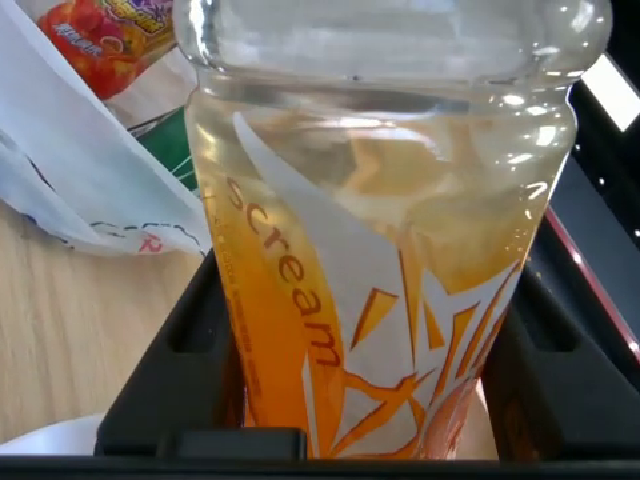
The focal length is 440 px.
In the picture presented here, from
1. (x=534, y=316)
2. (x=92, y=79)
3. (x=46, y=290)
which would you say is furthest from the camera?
(x=92, y=79)

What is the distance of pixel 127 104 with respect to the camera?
36.7 cm

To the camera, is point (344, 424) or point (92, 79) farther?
point (92, 79)

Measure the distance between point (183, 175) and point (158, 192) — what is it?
30 millimetres

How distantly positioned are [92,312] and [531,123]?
0.779 ft

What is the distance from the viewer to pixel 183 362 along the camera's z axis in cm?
7.7

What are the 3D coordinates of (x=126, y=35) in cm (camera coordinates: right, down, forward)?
(-13.1, -13.9, 29.8)

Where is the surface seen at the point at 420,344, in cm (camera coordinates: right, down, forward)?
(1.7, 1.7, 7.2)

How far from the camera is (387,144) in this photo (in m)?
0.061

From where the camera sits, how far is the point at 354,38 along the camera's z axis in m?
0.060

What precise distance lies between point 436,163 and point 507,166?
0.041 feet

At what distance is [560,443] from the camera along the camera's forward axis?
0.205 feet

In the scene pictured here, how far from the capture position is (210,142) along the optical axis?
67 mm

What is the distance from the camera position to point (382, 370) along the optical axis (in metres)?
0.074

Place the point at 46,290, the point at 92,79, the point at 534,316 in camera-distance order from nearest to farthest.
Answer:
the point at 534,316, the point at 46,290, the point at 92,79

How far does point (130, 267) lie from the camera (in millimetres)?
285

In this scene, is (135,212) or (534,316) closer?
(534,316)

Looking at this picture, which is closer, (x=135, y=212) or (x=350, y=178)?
(x=350, y=178)

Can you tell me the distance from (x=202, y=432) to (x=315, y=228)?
3.4 centimetres

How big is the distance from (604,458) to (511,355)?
0.022 meters

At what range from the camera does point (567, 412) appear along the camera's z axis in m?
0.066

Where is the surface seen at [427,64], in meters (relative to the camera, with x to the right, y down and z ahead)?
(0.015, -0.025, 0.061)

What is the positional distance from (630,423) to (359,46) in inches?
2.69
